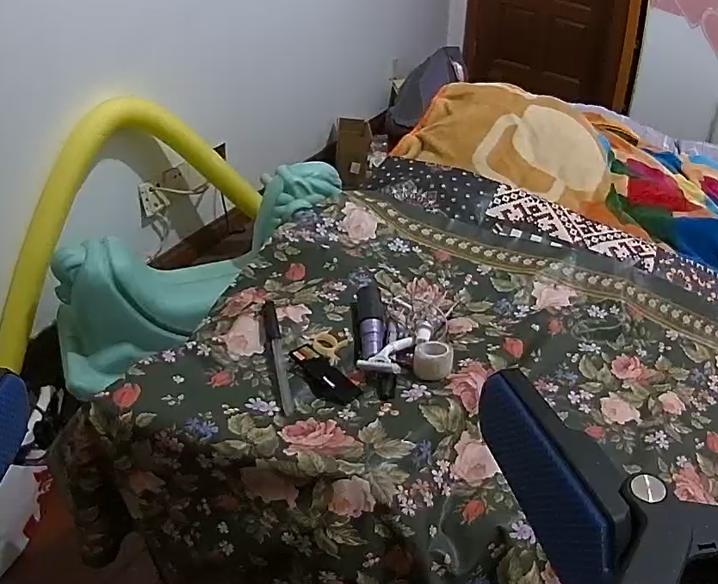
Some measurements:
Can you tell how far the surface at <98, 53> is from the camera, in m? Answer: 0.88 m
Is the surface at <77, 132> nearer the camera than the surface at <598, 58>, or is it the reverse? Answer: the surface at <77, 132>
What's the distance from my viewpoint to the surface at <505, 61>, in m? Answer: 2.78 m
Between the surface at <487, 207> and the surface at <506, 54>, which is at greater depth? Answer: the surface at <506, 54>
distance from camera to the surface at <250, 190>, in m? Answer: 1.31 m
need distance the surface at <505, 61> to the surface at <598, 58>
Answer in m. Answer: 0.56 m
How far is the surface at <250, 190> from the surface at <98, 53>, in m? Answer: 0.53 m
